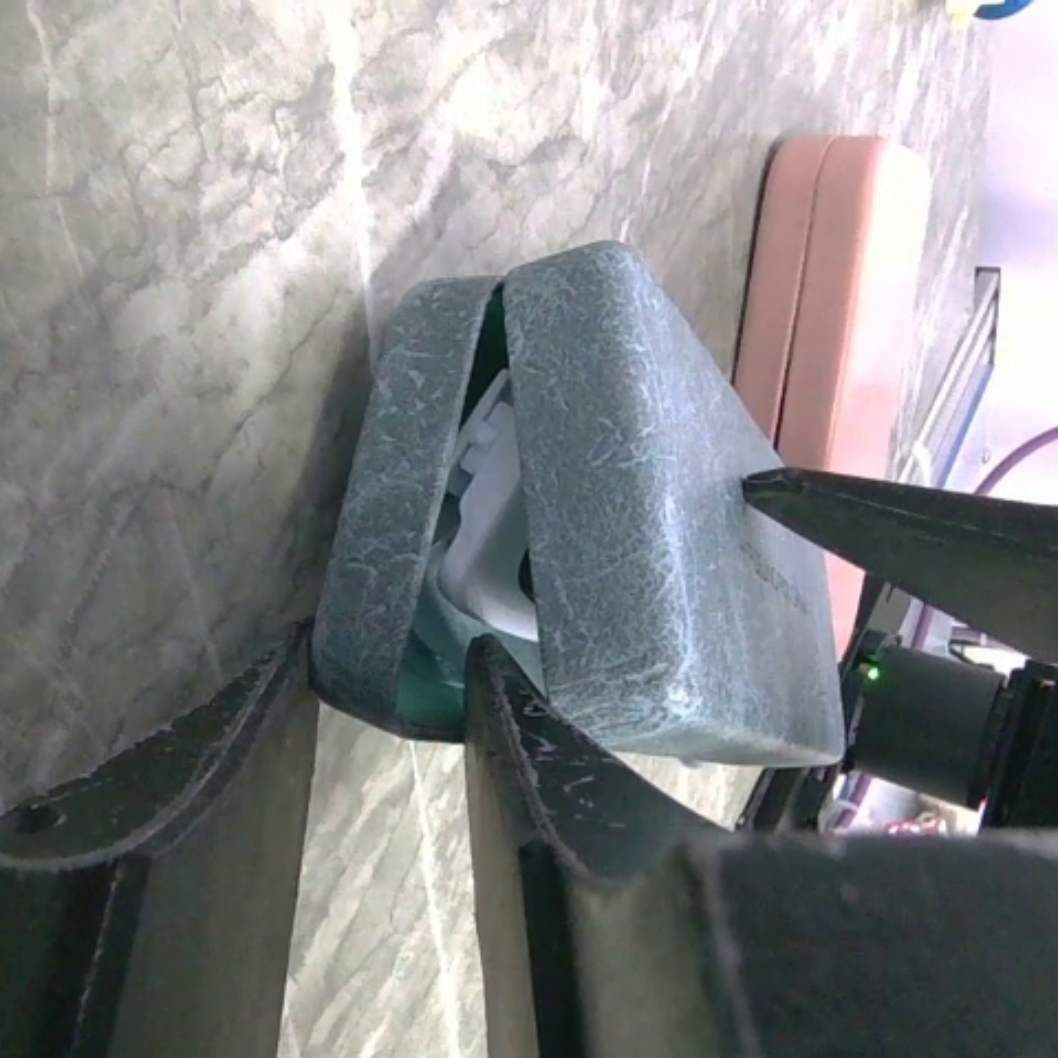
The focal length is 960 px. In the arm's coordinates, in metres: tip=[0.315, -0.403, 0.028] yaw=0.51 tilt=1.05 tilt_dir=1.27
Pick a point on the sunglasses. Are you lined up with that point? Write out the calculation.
Sunglasses: at (483, 519)
Going straight down, the gripper lands at: (390, 646)
Gap right in the image ≈ -0.003 m
Gap up in the image ≈ 0.023 m
Image right, in the arm's axes = (cos(yaw), sin(yaw)) = (cos(0.51), sin(0.51)) = (0.873, 0.488)
Image up, in the arm's axes = (-sin(yaw), cos(yaw)) = (-0.488, 0.873)
Move = gap right × image right + gap up × image up = -0.003 × (0.873, 0.488) + 0.023 × (-0.488, 0.873) = (-0.014, 0.019) m
New position = tip + move = (0.315, -0.403) + (-0.014, 0.019) = (0.301, -0.384) m
Distance to move = √((-0.014)² + 0.019²) = 0.024 m
Lined up (within 0.02 m)? 0.024 ≥ 0.02, so no
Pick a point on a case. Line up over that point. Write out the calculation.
Case: at (644, 508)
Going straight down, the gripper lands at: (390, 646)
Gap right in the image ≈ -0.002 m
Gap up in the image ≈ 0.029 m
Image right, in the arm's axes = (cos(yaw), sin(yaw)) = (cos(0.51), sin(0.51)) = (0.873, 0.488)
Image up, in the arm's axes = (-sin(yaw), cos(yaw)) = (-0.488, 0.873)
Move = gap right × image right + gap up × image up = -0.002 × (0.873, 0.488) + 0.029 × (-0.488, 0.873) = (-0.016, 0.024) m
New position = tip + move = (0.315, -0.403) + (-0.016, 0.024) = (0.299, -0.379) m
Distance to move = √((-0.016)² + 0.024²) = 0.029 m
Already lined up (within 0.02 m)? 0.029 ≥ 0.02, so no
